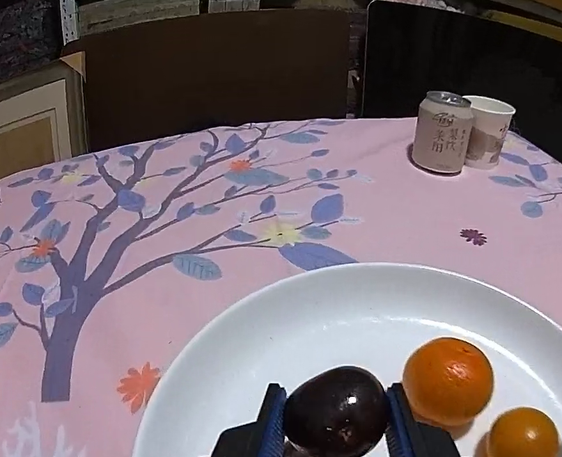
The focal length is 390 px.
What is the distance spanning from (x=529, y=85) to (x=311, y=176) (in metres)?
1.26

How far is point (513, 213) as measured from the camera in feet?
1.21

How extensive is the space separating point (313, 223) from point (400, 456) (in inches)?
10.80

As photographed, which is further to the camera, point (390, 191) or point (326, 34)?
point (326, 34)

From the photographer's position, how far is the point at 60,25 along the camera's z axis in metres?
1.02

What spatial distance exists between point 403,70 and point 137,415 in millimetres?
1206

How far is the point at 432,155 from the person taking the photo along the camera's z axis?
430 mm

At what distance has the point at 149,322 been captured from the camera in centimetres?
25.1

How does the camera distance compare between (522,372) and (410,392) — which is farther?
(522,372)

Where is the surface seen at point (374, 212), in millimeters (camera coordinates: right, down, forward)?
(87, -16, 362)

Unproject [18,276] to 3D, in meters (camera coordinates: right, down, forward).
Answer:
(-0.238, 0.031, 0.296)

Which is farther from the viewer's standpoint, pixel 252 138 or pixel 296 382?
pixel 252 138

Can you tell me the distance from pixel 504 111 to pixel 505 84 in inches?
38.37

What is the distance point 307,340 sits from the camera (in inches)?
8.59

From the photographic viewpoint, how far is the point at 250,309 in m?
0.21

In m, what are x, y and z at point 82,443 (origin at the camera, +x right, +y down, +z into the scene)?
(-0.116, 0.112, 0.176)

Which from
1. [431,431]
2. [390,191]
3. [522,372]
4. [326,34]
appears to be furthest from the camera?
[326,34]

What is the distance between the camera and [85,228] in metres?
0.35

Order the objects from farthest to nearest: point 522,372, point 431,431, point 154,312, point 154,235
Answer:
1. point 154,235
2. point 154,312
3. point 522,372
4. point 431,431

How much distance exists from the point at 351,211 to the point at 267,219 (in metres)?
0.08

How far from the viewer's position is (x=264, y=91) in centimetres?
119.2

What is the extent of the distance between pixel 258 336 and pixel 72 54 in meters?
1.18

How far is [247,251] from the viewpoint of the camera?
31.6cm
